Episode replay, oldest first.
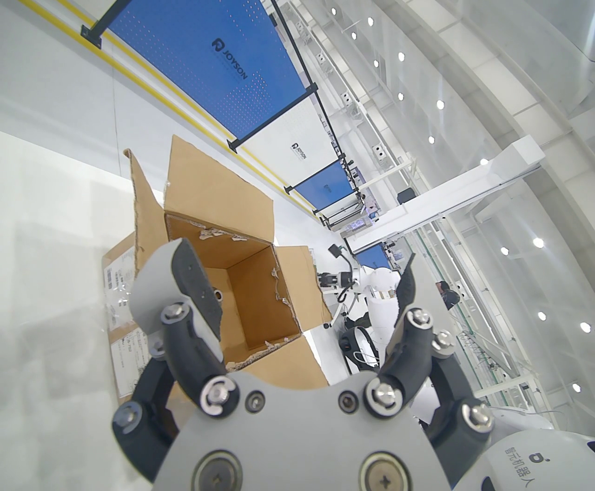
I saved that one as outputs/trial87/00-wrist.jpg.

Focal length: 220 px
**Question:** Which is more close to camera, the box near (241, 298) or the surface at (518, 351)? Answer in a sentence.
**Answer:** Of the box near (241, 298) and the surface at (518, 351), the one in front from the camera's view is the box near (241, 298).

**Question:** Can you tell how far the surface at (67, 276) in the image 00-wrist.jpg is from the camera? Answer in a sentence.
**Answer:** From the look of it, the surface at (67, 276) in the image 00-wrist.jpg is 0.30m from the camera.

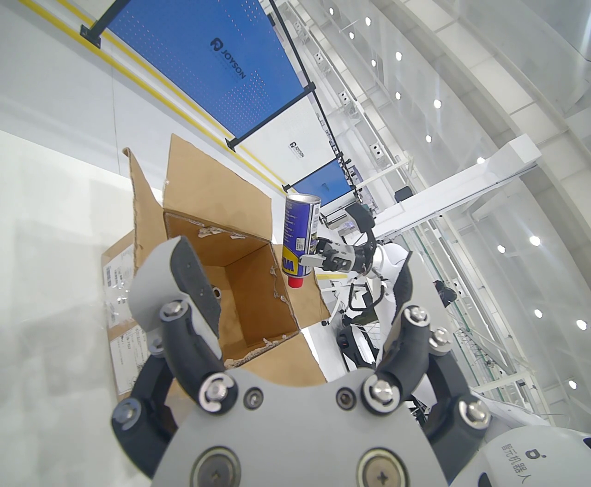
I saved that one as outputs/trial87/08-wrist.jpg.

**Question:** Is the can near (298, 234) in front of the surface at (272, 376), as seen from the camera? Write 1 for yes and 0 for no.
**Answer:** 0

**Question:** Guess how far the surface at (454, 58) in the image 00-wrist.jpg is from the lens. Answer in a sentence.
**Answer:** The surface at (454, 58) in the image 00-wrist.jpg is at a depth of 5.35m.

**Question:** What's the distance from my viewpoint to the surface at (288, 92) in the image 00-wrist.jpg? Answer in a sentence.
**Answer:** The surface at (288, 92) in the image 00-wrist.jpg has a depth from the camera of 2.17m.

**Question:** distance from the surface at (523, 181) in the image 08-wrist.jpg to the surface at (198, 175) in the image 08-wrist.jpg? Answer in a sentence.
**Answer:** A string stretched from the surface at (523, 181) in the image 08-wrist.jpg to the surface at (198, 175) in the image 08-wrist.jpg would measure 7.79m.

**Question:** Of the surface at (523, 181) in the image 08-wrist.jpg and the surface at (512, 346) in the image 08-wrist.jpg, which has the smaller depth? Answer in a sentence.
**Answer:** Of the surface at (523, 181) in the image 08-wrist.jpg and the surface at (512, 346) in the image 08-wrist.jpg, the camera is closer to the surface at (523, 181) in the image 08-wrist.jpg.

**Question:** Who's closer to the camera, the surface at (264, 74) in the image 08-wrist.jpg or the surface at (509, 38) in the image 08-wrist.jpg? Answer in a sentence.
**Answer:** Checking the surface at (264, 74) in the image 08-wrist.jpg against the surface at (509, 38) in the image 08-wrist.jpg, the one with less depth is the surface at (264, 74) in the image 08-wrist.jpg.

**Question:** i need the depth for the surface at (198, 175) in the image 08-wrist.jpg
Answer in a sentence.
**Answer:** Along the camera's viewing axis, the surface at (198, 175) in the image 08-wrist.jpg is 0.37m out.

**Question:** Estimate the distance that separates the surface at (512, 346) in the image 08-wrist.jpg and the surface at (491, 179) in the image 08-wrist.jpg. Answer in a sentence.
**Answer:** The surface at (512, 346) in the image 08-wrist.jpg and the surface at (491, 179) in the image 08-wrist.jpg are 5.02m apart.

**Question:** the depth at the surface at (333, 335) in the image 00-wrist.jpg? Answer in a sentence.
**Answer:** From the look of it, the surface at (333, 335) in the image 00-wrist.jpg is 2.79m from the camera.

